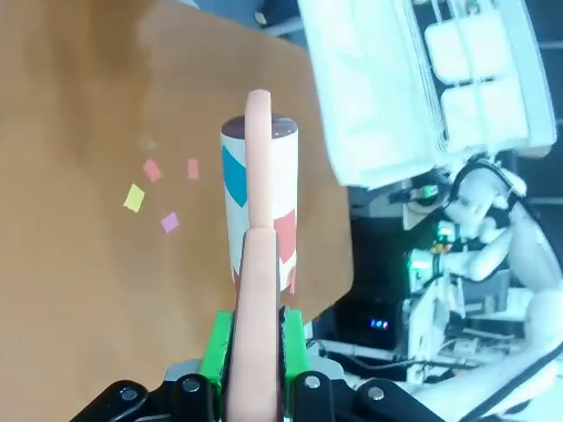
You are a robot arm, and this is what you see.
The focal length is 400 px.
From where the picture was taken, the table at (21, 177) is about 34.0 cm away.
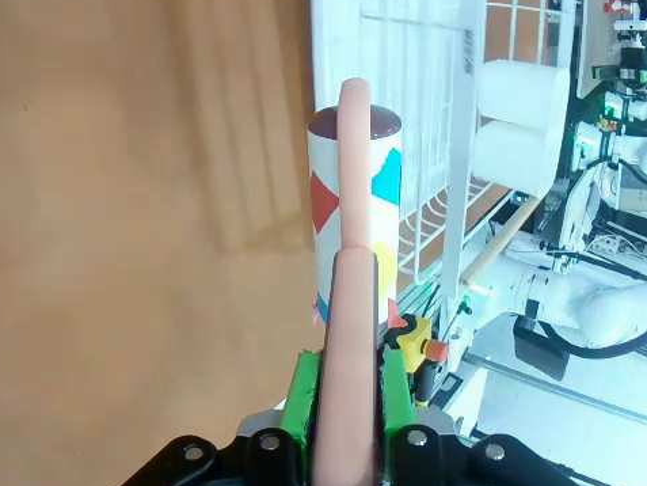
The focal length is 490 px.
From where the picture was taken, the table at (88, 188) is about 27.1 cm away.
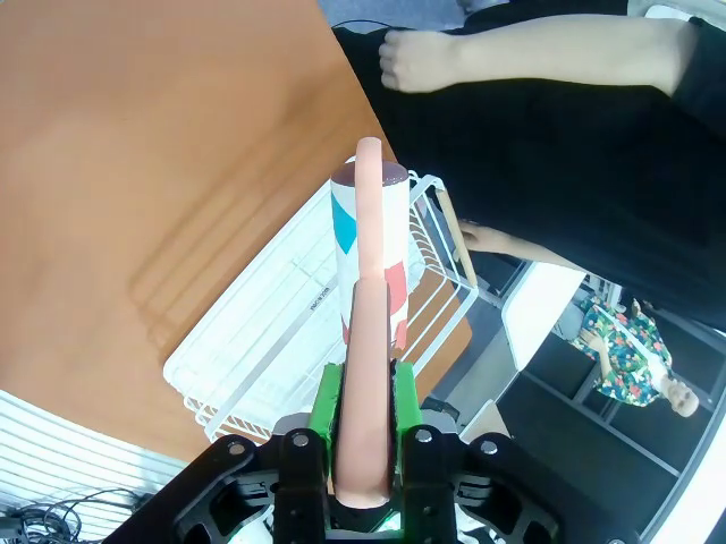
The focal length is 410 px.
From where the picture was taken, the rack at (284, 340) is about 46.6 cm away.
